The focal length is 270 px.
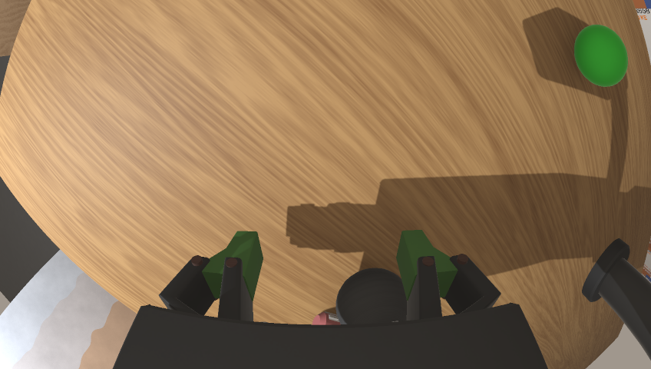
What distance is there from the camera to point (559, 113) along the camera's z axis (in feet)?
0.40

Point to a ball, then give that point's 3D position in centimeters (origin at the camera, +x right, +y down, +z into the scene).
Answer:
(371, 298), at (2.3, 5.5, 12.1)

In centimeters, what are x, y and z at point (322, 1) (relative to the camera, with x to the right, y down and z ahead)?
(-0.1, -7.9, 9.7)

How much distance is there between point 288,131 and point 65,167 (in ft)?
0.49

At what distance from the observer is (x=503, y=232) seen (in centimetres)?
15.4

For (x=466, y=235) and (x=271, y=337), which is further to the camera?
(x=466, y=235)

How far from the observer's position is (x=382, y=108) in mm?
118

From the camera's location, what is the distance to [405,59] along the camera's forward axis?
0.11 m

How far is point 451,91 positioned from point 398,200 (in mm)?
62

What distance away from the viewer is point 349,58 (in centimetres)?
10.8

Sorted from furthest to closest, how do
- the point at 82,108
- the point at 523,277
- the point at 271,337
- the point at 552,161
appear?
the point at 523,277 → the point at 552,161 → the point at 82,108 → the point at 271,337

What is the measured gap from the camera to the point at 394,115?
0.393 ft

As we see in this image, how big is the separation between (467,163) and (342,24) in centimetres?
9.5

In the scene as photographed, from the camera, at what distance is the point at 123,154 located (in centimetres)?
11.6

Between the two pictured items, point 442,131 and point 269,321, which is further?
point 269,321

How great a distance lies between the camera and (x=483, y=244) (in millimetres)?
156

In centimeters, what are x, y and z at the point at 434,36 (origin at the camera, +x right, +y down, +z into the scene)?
(5.1, -6.9, 10.5)

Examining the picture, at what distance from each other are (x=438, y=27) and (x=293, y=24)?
2.65 inches
